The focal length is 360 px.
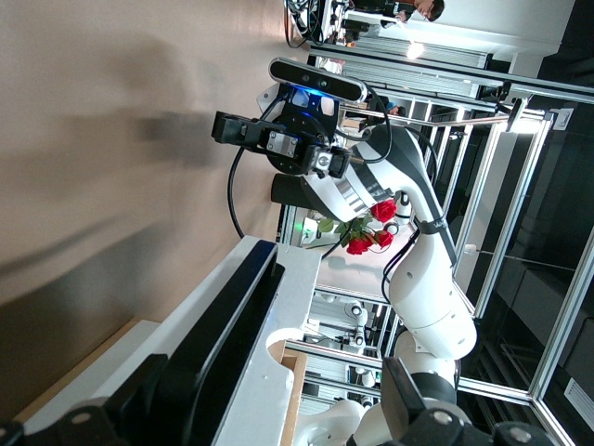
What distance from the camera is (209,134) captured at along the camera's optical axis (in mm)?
548

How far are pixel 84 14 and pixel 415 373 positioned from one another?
2.110 feet

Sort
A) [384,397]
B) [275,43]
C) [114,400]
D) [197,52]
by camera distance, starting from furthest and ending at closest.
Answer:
[275,43]
[197,52]
[384,397]
[114,400]

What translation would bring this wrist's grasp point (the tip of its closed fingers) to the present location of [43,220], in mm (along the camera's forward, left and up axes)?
(98, 178, 67)

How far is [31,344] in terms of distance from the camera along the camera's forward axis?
274 millimetres

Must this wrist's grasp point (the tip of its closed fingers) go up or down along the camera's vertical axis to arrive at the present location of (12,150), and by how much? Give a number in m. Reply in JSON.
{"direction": "up", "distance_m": 0.111}

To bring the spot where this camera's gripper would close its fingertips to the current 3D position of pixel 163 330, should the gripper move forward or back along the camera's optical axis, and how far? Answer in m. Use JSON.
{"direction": "forward", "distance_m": 0.029}

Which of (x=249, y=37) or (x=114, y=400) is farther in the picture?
(x=249, y=37)

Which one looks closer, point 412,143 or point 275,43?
point 412,143

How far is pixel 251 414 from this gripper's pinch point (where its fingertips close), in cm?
3.3

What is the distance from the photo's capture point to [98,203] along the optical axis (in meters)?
0.322

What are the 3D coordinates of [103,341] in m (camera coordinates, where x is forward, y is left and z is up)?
(0.373, 0.206, -0.120)

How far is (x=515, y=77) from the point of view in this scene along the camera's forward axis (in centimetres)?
120.5

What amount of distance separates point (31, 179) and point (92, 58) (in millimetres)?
107

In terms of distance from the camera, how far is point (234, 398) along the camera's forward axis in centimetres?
16.5

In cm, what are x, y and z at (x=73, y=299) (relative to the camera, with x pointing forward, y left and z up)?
(31.3, 19.9, -6.4)

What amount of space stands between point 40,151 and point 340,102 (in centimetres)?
30.4

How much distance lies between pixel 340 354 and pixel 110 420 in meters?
1.498

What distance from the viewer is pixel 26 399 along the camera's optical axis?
0.923 ft

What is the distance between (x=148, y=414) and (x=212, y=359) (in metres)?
0.031

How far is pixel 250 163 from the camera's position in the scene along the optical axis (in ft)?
2.739

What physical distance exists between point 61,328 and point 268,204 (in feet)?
3.032

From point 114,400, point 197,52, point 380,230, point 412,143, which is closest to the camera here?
point 114,400

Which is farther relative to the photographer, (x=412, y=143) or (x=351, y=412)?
(x=351, y=412)

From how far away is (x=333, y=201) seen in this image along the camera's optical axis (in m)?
0.529

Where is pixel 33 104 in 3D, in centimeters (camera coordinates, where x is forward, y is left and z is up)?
(23.6, 17.6, 8.1)

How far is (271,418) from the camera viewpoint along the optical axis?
0.175 m
